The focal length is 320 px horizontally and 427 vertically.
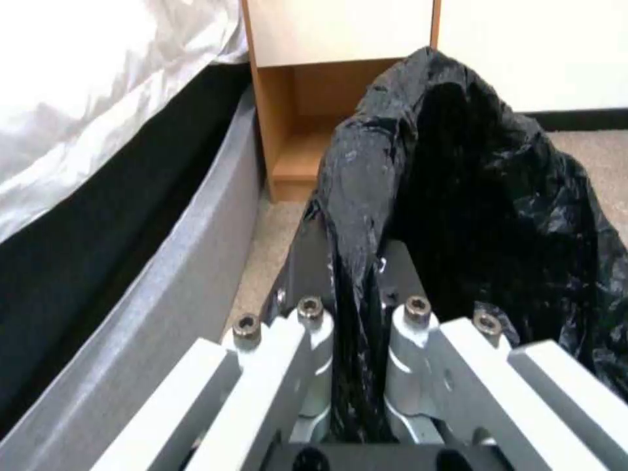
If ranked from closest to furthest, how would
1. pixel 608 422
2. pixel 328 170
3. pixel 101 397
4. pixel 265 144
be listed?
pixel 608 422
pixel 328 170
pixel 101 397
pixel 265 144

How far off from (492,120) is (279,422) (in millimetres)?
176

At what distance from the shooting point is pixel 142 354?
1.334ft

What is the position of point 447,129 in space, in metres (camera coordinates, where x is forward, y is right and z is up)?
(0.172, 0.072, 0.043)

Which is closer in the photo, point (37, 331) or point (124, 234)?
point (37, 331)

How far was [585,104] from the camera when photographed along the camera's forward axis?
3.000 ft

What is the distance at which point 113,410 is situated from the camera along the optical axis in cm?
37.2

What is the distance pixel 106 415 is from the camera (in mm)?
362

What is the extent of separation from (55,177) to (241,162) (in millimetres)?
387

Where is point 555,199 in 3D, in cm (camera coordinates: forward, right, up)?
(21.3, 16.3, 1.8)

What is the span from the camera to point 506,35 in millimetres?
864

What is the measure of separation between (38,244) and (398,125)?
359 millimetres

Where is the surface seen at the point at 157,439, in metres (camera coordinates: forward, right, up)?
(0.061, -0.030, -0.030)

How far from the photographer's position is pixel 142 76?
414mm

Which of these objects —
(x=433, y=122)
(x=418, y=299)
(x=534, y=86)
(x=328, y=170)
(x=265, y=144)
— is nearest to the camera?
(x=418, y=299)

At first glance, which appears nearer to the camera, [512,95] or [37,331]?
[37,331]

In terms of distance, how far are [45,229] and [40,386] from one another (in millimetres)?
119

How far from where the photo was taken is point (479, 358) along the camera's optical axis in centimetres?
7.2

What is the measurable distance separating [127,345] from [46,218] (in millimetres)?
136

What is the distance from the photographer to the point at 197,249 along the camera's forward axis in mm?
507

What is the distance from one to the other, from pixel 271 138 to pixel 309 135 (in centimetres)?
17.9

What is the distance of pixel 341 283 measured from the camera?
107mm
